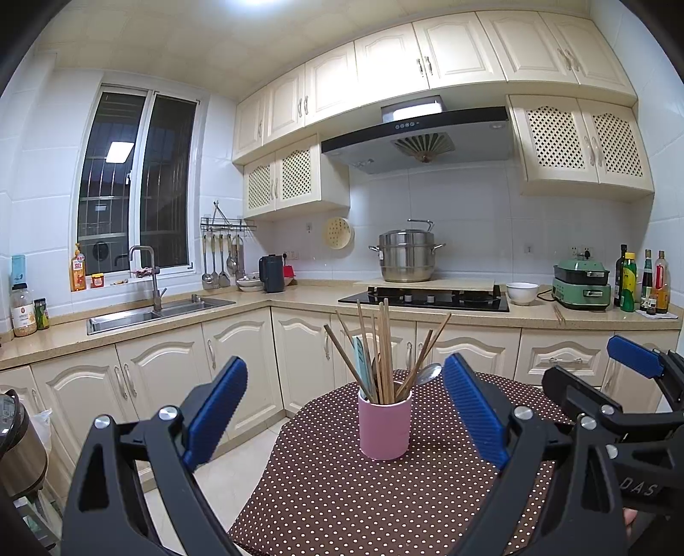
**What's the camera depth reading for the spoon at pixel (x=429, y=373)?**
~35.1 cm

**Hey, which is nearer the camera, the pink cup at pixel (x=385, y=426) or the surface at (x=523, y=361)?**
the pink cup at pixel (x=385, y=426)

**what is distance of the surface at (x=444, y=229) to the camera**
~137.7 cm

